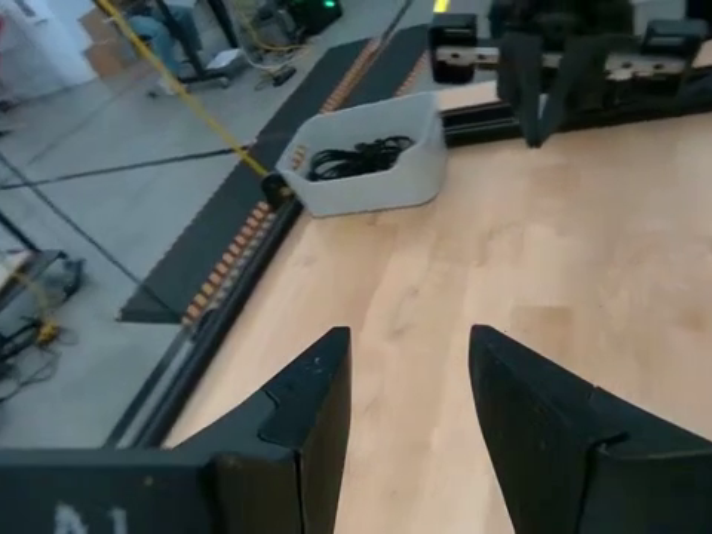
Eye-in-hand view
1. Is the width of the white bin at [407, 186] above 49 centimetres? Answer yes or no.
No.
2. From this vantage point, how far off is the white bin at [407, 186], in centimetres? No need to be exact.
Approximately 56 centimetres.
